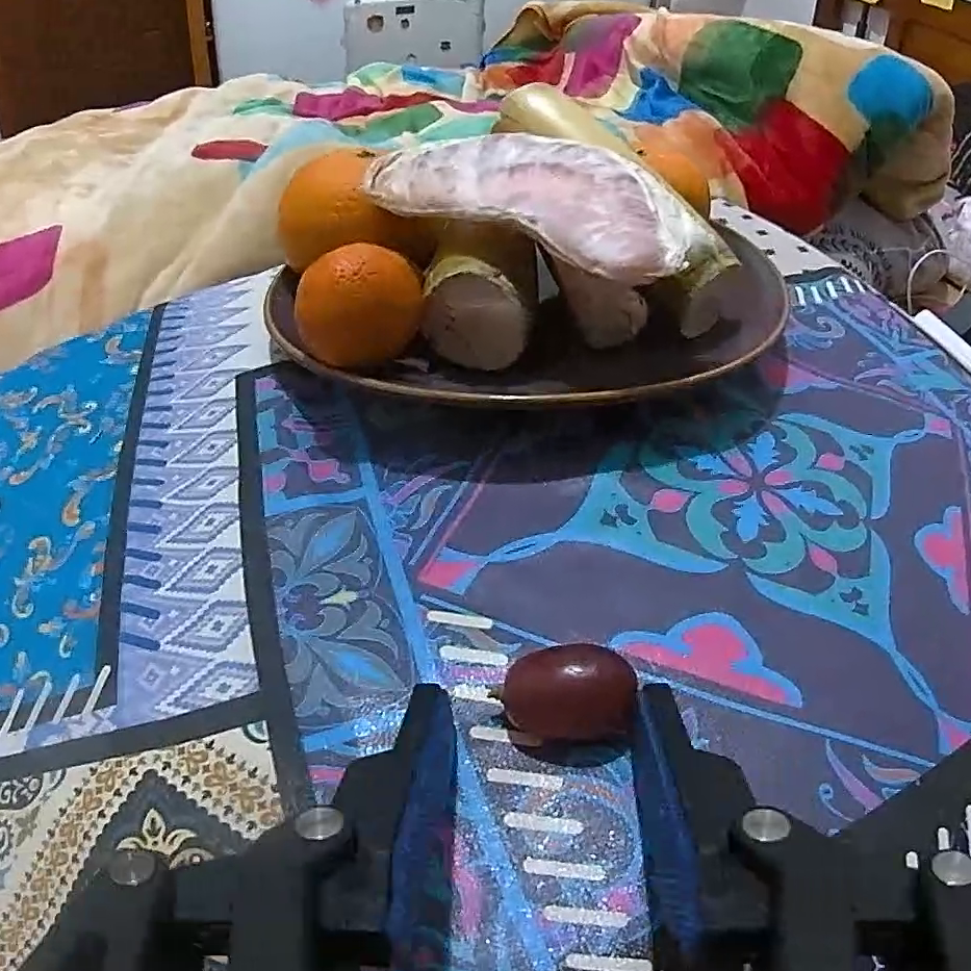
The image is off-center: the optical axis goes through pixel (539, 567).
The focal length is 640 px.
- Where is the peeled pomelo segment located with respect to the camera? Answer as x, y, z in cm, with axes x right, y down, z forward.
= (0.0, -9.1, 15.7)
